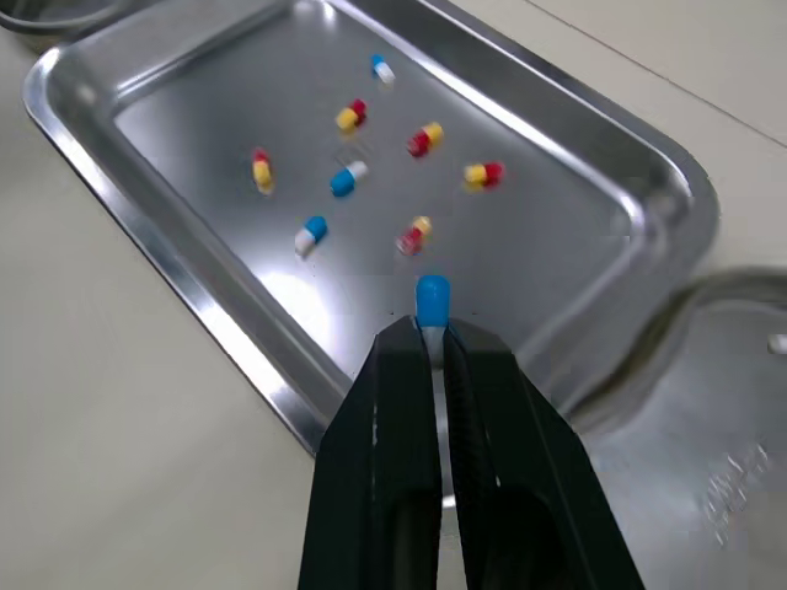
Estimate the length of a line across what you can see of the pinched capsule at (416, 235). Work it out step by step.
Actual size ≈ 2.0 cm
Edges: (402, 253), (430, 220)
Apparent size = √((430 − 402)² + (253 − 220)²) = 43 px
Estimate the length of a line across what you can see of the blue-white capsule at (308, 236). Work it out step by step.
Actual size ≈ 2.0 cm
Edges: (296, 251), (324, 218)
Apparent size = √((324 − 296)² + (251 − 218)²) = 43 px
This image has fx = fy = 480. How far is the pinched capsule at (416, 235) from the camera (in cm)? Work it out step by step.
Distance from the camera = focal length × actual size ÷ apparent size = 480 × 2.0 ÷ 43 = 22.3 cm
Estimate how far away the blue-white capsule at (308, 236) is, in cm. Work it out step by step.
Distance from the camera = focal length × actual size ÷ apparent size = 480 × 2.0 ÷ 43 = 22.3 cm
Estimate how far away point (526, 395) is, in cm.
7.2
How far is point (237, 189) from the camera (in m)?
0.238
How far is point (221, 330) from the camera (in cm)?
18.0
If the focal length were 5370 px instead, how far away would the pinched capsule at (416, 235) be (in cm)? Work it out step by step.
Distance from the camera = focal length × actual size ÷ apparent size = 5370 × 2.0 ÷ 43 = 249.8 cm
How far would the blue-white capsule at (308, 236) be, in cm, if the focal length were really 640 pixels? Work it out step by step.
Distance from the camera = focal length × actual size ÷ apparent size = 640 × 2.0 ÷ 43 = 29.8 cm
